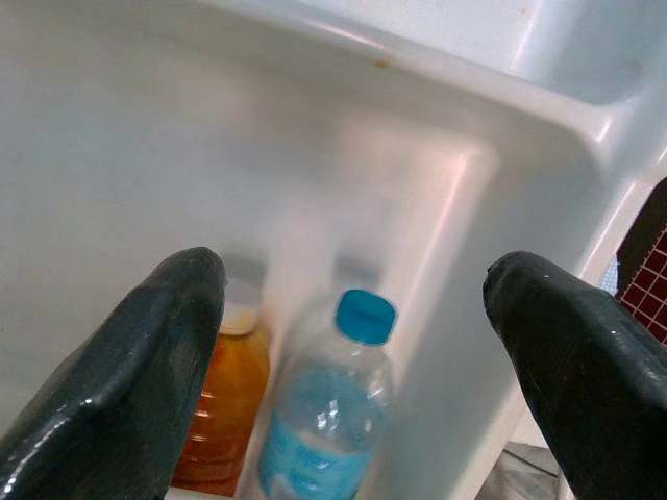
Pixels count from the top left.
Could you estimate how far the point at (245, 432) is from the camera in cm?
22.9
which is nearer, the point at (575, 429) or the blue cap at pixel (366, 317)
point at (575, 429)
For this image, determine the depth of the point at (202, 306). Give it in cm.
8.2
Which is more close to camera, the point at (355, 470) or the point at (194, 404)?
point at (194, 404)
